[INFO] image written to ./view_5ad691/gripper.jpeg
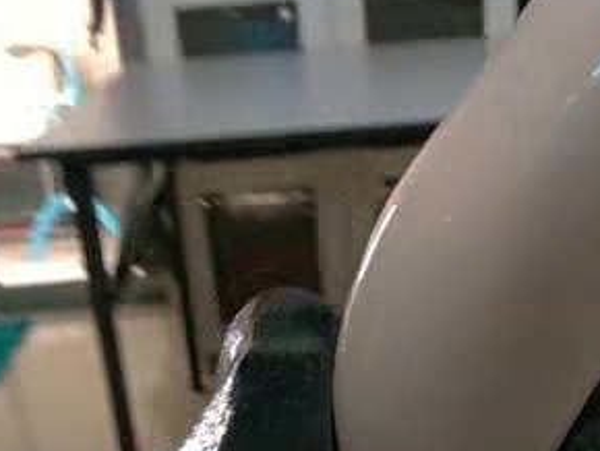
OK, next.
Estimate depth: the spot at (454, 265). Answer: Roughly 2.4 inches.
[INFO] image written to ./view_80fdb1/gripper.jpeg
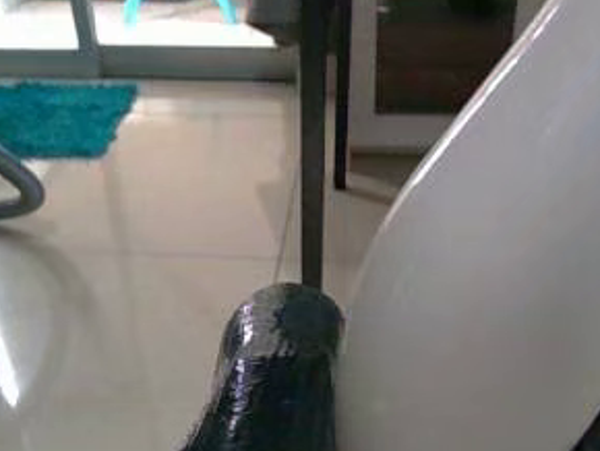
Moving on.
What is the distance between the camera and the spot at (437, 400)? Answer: Roughly 2.5 inches.
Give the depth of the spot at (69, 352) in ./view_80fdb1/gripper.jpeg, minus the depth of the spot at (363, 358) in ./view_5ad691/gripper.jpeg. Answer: 37.6 inches.
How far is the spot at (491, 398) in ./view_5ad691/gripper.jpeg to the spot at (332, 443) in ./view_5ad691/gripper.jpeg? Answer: Roughly 0.5 inches.
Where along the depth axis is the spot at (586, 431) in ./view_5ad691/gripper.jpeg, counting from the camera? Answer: Roughly 2.5 inches.
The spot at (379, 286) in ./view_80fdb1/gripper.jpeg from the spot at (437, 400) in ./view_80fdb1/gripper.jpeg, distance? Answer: Roughly 0.4 inches.
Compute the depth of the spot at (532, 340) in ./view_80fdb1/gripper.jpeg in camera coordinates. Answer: Roughly 2.3 inches.
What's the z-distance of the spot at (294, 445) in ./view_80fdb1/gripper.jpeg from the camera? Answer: Roughly 2.5 inches.
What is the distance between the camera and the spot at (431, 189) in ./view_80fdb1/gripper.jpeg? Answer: Roughly 2.4 inches.
